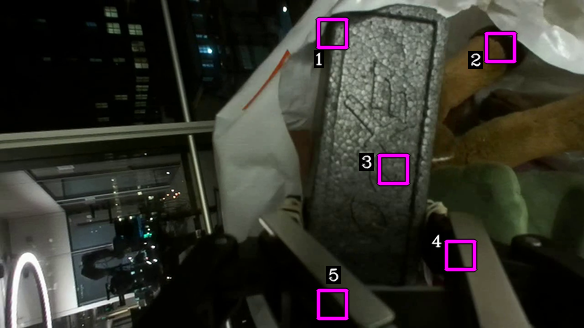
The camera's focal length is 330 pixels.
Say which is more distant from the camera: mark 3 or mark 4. mark 3
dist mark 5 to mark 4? 52 mm
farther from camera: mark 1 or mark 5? mark 1
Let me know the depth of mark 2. 183 mm
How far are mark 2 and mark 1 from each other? 114 mm
